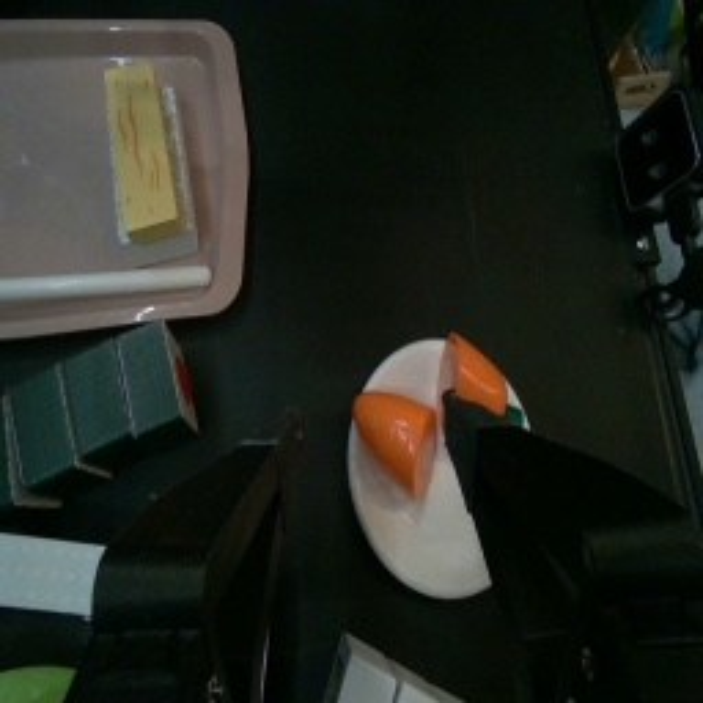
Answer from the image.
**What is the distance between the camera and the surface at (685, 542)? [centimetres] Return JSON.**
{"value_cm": 7.1}

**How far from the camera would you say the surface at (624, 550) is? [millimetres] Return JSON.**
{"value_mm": 71}

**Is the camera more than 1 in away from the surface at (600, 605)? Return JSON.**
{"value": true}

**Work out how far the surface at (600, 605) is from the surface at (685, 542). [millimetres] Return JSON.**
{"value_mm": 16}

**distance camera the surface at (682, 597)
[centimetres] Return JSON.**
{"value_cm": 7.1}

